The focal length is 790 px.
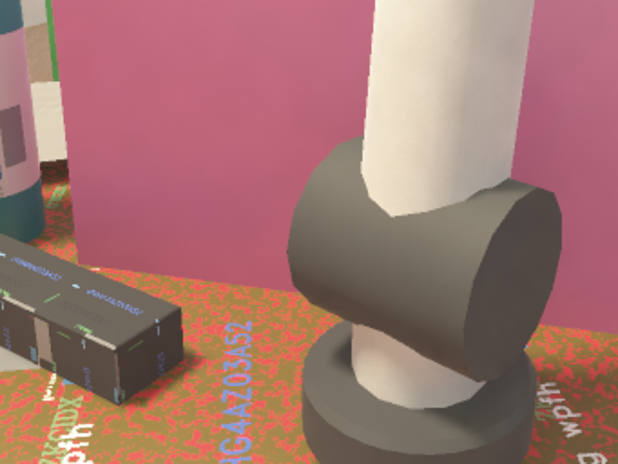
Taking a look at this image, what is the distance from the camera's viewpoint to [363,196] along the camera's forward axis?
1.149 ft

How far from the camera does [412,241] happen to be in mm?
330

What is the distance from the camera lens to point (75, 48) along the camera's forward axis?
19.59 inches

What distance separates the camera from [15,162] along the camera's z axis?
56.8 centimetres

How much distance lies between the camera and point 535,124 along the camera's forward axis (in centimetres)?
43.6

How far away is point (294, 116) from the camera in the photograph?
0.477 metres

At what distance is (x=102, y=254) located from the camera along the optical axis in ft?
1.840
